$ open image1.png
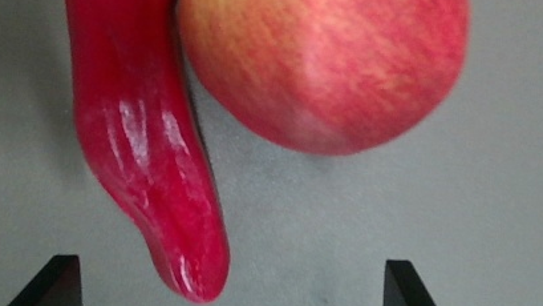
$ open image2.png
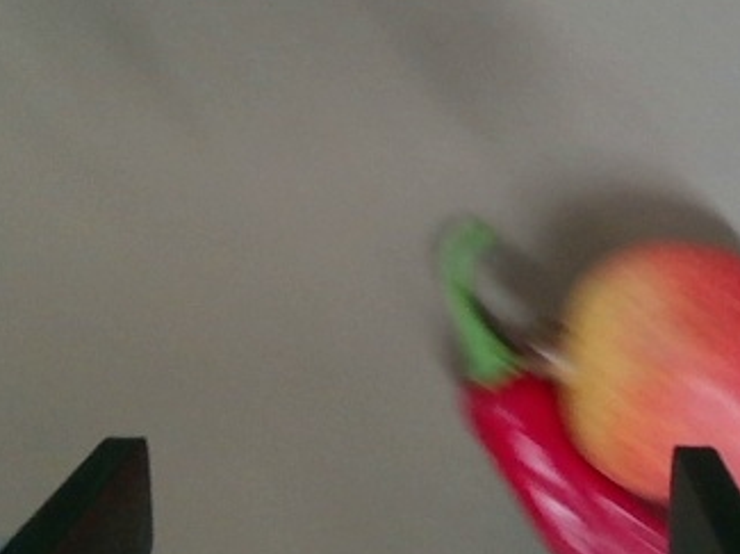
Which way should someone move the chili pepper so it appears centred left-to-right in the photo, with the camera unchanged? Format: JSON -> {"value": "left"}
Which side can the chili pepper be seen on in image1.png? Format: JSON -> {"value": "left"}
